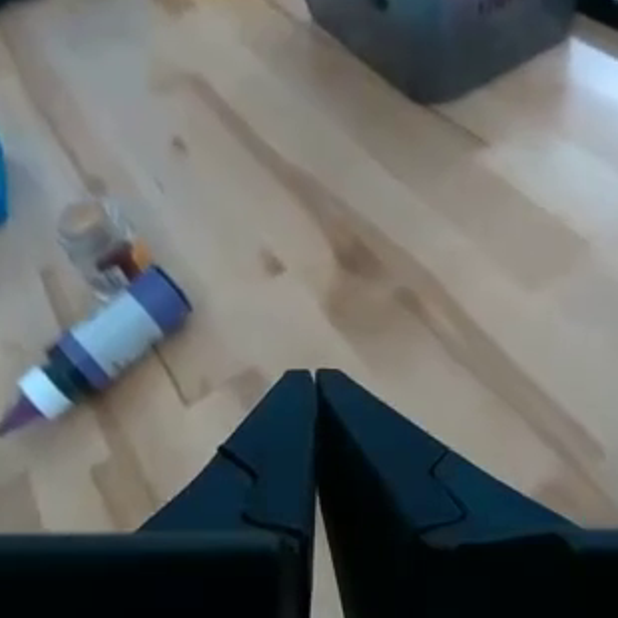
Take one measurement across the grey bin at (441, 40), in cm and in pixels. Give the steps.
Actual size ≈ 18.0 cm
Opposite edges: (315, 20), (571, 20)
Apparent size = 571 - 315 = 256 px
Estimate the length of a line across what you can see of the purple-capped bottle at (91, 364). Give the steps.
Actual size ≈ 3.5 cm
Opposite edges: (65, 333), (108, 385)
Apparent size = √((108 - 65)² + (385 - 333)²) = 67 px
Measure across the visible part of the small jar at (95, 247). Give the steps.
Actual size ≈ 3.9 cm
Opposite edges: (73, 263), (129, 224)
Apparent size = √((129 - 73)² + (263 - 224)²) = 68 px
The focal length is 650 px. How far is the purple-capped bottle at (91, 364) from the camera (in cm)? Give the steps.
Depth = focal length · actual size / apparent size = 650 · 3.5 / 67 = 34.0 cm
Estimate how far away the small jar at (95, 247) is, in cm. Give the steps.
Depth = focal length · actual size / apparent size = 650 · 3.9 / 68 = 37.3 cm
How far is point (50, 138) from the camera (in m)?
0.52
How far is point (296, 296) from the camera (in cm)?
35.8
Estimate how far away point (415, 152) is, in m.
0.40
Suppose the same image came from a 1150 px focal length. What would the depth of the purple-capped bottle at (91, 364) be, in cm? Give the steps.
Depth = focal length · actual size / apparent size = 1150 · 3.5 / 67 = 60.1 cm
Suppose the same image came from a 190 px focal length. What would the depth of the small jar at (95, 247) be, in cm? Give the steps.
Depth = focal length · actual size / apparent size = 190 · 3.9 / 68 = 10.9 cm
